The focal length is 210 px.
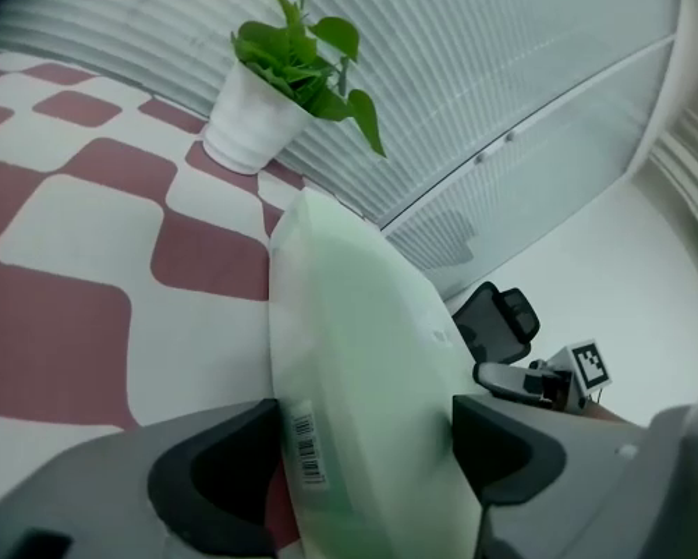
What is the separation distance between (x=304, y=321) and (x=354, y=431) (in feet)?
0.18

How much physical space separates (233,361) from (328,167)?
1.390 feet

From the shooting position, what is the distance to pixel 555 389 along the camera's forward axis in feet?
0.47

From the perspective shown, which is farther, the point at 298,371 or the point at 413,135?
the point at 413,135

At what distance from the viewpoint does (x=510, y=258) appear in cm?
127.3

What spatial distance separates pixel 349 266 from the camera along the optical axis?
133 millimetres

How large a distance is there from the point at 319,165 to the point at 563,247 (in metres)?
1.69

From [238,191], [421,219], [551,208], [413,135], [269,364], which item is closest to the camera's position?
[269,364]

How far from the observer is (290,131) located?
206 mm

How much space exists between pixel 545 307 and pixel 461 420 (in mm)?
1663

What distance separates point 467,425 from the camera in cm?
7.7

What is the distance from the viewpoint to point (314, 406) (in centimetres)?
7.6

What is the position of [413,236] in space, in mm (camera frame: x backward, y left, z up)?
(-703, -219, 153)

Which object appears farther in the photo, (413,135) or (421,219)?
(421,219)

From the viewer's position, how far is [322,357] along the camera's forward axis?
82 millimetres

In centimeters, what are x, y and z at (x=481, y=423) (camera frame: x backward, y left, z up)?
(-6.6, -5.5, -6.0)

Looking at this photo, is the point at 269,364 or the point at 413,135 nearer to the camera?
the point at 269,364

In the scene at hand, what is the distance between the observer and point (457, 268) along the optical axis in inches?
42.12

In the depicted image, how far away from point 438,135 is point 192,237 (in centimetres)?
52.6

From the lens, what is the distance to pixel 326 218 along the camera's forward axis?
0.15 meters

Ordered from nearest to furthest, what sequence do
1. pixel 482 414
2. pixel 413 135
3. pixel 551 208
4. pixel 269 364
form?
1. pixel 482 414
2. pixel 269 364
3. pixel 413 135
4. pixel 551 208

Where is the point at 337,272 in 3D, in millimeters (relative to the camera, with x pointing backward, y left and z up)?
(-119, 6, 4)
